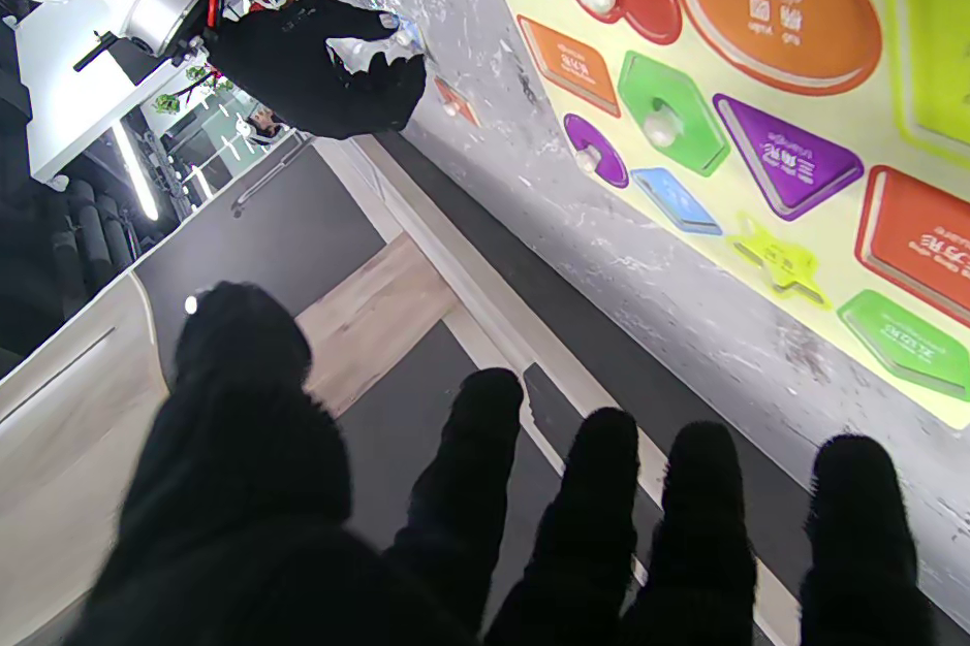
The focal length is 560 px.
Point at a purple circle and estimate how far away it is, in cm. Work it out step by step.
Location: (583, 135)
Edges: (566, 114), (626, 186)
Span in the image = sqrt((626 - 566)^2 + (186 - 114)^2) = 94 px
Actual span: about 4.5 cm
Distance from the camera = focal length * actual span / span in the image = 560 * 4.5 / 94 = 26.8 cm
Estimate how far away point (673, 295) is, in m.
0.34
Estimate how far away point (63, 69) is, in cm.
295.6
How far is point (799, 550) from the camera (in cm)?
48.0
